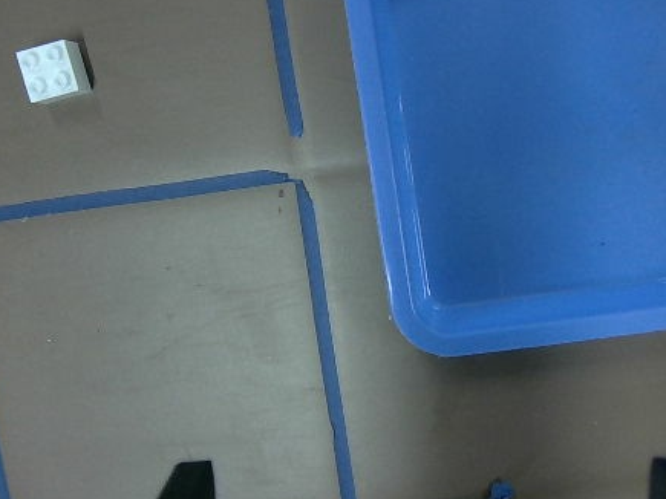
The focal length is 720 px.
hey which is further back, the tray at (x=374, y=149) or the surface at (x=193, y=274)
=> Farther: the surface at (x=193, y=274)
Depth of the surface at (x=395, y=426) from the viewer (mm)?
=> That's 486 millimeters.
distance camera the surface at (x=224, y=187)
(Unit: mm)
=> I'd say 464 millimeters.
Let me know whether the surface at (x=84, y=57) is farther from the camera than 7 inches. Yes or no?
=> yes
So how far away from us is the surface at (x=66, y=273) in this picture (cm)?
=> Roughly 48.9 centimeters.
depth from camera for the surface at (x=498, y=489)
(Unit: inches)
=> I'd estimate 19.0 inches.
